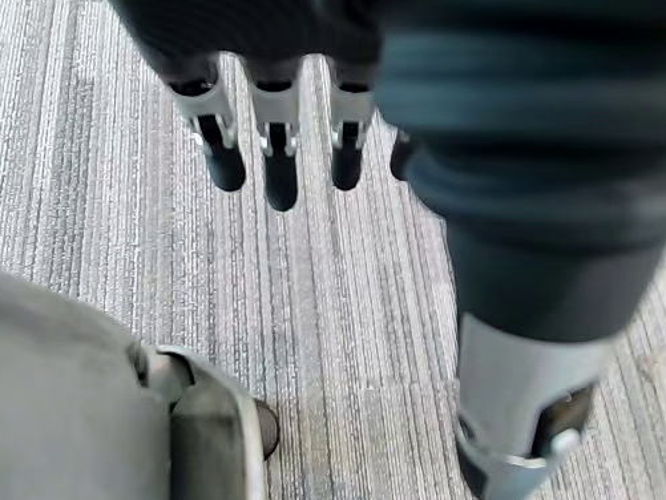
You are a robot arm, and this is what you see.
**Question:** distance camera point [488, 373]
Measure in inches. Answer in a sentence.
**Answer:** From where the picture was taken, point [488, 373] is about 2.5 in away.

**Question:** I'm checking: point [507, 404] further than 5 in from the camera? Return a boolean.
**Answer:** false

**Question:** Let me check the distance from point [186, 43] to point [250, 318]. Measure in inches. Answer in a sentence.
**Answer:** Measured point to point, point [186, 43] and point [250, 318] are 13.1 in apart.

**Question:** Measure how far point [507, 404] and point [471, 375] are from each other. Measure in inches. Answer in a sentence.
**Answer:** Measured point to point, point [507, 404] and point [471, 375] are 0.3 in apart.

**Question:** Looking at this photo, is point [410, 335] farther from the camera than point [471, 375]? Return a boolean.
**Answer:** true

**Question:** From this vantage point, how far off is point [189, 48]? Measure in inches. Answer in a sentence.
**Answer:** From the lens, point [189, 48] is about 3.1 in away.

